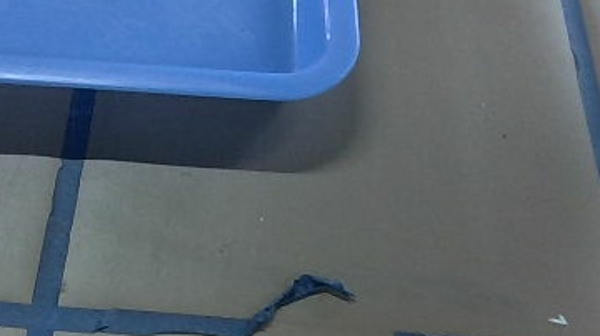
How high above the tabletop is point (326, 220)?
~0.0 inches.

